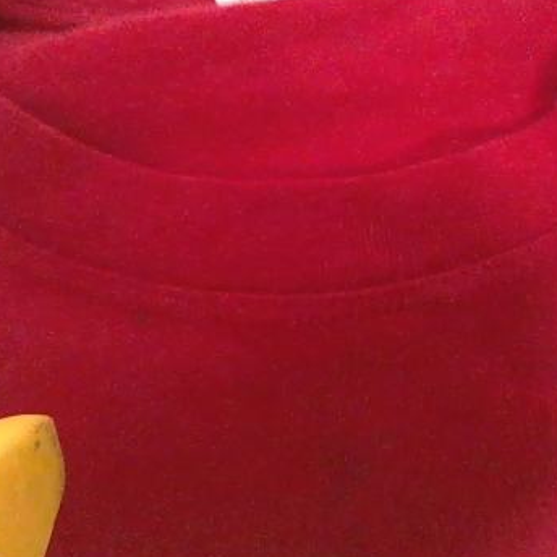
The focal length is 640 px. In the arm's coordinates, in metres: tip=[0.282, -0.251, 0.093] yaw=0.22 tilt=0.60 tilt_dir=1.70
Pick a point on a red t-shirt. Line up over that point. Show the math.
Red t-shirt: pixel (316, 256)
Where the gripper would land: (301, 417)
Error right in the image ≈ 0.003 m
Error up in the image ≈ 0.032 m
Image right, in the arm's axes = (cos(yaw), sin(yaw)) = (cos(0.22), sin(0.22)) = (0.976, 0.218)
Image up, in the arm's axes = (-sin(yaw), cos(yaw)) = (-0.218, 0.976)
Move = error right × image right + error up × image up = 0.003 × (0.976, 0.218) + 0.032 × (-0.218, 0.976) = (-0.004, 0.032) m
Goal = tip + move = (0.282, -0.251) + (-0.004, 0.032) = (0.278, -0.219) m
Length of the move = √((-0.004)² + 0.032²) = 0.032 m
Lined up before the move (within 0.02 m)? 0.032 ≥ 0.02, so no
